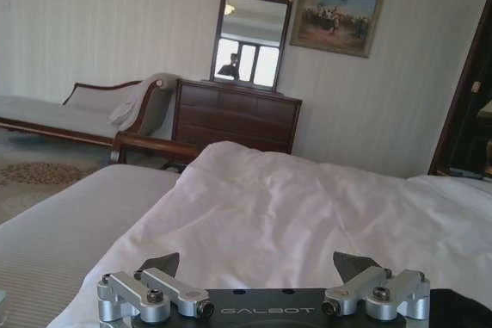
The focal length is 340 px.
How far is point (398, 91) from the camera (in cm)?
340.9
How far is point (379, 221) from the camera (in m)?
0.978
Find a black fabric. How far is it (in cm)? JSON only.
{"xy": [464, 325], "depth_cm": 54.6}
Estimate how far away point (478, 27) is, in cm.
314.2
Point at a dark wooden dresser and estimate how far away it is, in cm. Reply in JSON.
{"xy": [213, 112], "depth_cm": 311.8}
